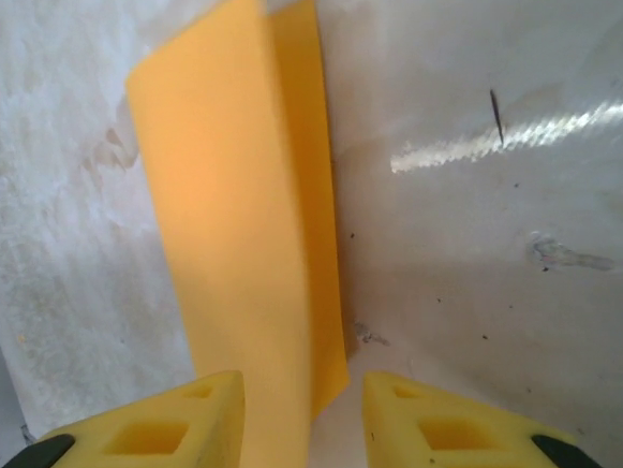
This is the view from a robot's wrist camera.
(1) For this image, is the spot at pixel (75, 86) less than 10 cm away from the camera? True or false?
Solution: false
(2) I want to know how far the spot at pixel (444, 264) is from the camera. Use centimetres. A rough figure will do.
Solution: roughly 10 cm
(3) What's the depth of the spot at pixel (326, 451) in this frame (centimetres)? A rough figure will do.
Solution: roughly 14 cm
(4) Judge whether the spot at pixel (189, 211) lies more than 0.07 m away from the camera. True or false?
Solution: true
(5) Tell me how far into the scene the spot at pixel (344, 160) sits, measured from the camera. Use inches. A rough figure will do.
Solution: roughly 4 in
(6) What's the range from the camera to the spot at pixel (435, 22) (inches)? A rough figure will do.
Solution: roughly 3 in
